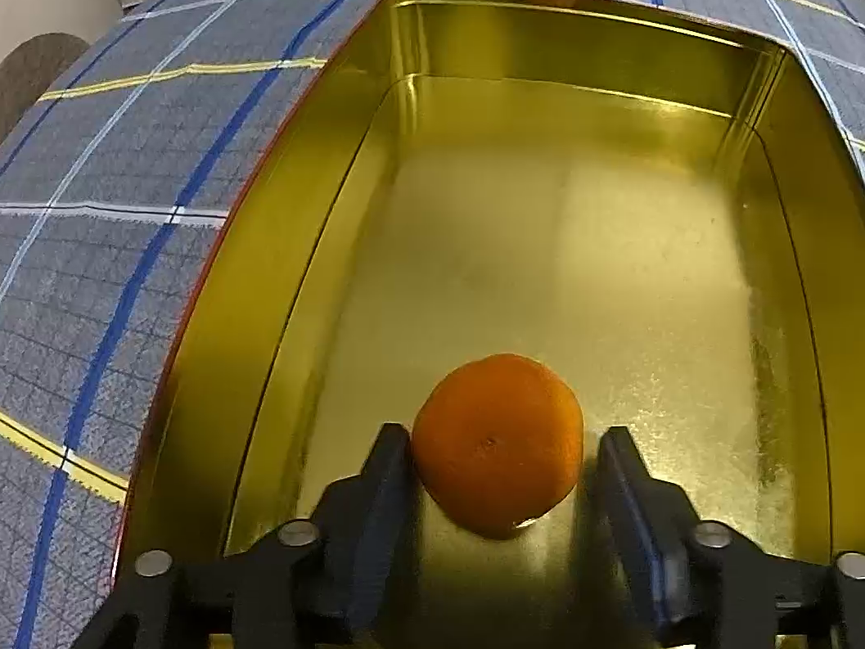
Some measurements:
vertically in the picture, does the orange near (x=497, y=433) go down or up to reach the gold tin tray near (x=629, y=196)? Answer in JSON. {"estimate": "up"}
Imagine the robot picked up the orange near (x=497, y=433) and placed it at the gold tin tray near (x=629, y=196). Would it have moved the object closer to the camera or farther from the camera? Answer in JSON. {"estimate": "farther"}
Going by the photo, to move the gold tin tray near (x=629, y=196) to where the orange near (x=497, y=433) is, would you go right or left? Answer in JSON. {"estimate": "left"}
Does the orange near (x=497, y=433) have a width smaller than 9 centimeters? Answer in JSON. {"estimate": true}
